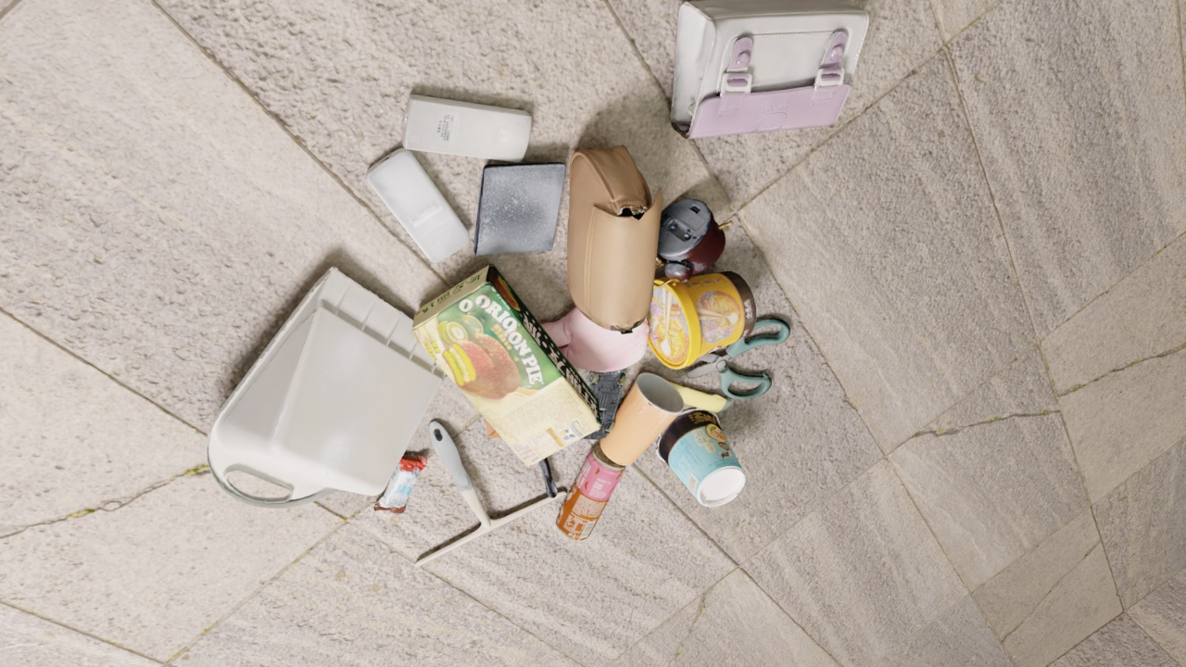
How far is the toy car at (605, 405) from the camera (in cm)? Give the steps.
Edges: (591, 371), (594, 440)
Real span ≈ 9.6 cm
Apparent span = sqrt((594 - 591)^2 + (440 - 371)^2) = 69 px
Focal length ≈ 850 px
Distance from the camera = focal length * real span / apparent span = 850 * 9.6 / 69 = 118.3 cm
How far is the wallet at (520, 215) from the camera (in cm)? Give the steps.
Edges: (520, 163), (520, 252)
Real span ≈ 10.2 cm
Apparent span = 252 - 163 = 89 px
Distance from the camera = focal length * real span / apparent span = 850 * 10.2 / 89 = 97.4 cm
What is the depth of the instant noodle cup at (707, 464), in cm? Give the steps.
Edges: (678, 416), (722, 505)
Real span ≈ 14.8 cm
Apparent span = sqrt((722 - 678)^2 + (505 - 416)^2) = 99 px
Distance from the camera = focal length * real span / apparent span = 850 * 14.8 / 99 = 127.1 cm
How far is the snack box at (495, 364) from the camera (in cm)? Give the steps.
Edges: (447, 290), (568, 445)
Real span ≈ 23.7 cm
Apparent span = sqrt((568 - 447)^2 + (445 - 290)^2) = 197 px
Distance from the camera = focal length * real span / apparent span = 850 * 23.7 / 197 = 102.3 cm
